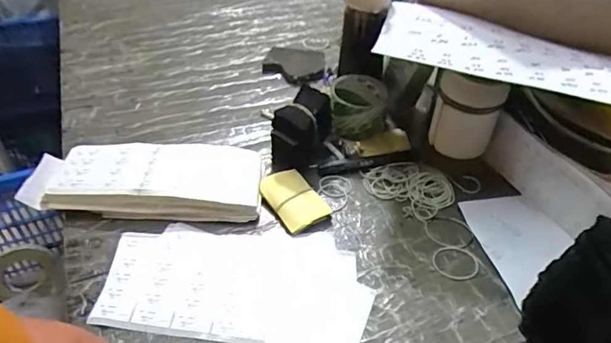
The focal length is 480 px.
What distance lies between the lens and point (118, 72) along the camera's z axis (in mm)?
825

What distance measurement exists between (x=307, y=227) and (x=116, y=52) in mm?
520

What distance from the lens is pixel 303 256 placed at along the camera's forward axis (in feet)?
1.851

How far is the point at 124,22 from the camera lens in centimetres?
91.3

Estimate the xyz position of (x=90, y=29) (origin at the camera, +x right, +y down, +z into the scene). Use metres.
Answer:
(-0.404, -0.267, 0.904)

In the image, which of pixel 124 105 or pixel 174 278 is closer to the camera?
pixel 174 278

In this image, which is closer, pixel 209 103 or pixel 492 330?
pixel 492 330

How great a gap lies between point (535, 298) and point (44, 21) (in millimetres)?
1316

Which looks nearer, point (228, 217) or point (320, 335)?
point (320, 335)

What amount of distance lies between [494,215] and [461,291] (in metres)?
0.128

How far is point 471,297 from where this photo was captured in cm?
53.7

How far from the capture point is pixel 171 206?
59.4 centimetres

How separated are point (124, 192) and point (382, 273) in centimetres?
32.4

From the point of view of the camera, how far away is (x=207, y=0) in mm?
1045

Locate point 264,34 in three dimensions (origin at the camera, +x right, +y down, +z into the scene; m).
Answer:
(-0.080, -0.270, 0.948)

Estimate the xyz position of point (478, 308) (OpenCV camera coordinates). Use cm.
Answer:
(18.9, 15.0, 52.8)

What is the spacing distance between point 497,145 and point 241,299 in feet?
1.286

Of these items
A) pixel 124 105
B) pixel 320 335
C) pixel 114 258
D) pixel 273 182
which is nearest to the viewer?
pixel 320 335

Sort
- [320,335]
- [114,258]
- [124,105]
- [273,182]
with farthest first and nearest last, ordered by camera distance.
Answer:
[124,105], [273,182], [114,258], [320,335]

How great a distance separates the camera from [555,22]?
66.6 centimetres

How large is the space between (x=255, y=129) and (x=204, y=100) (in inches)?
4.69

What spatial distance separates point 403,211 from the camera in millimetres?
622

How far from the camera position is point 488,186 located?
2.182ft
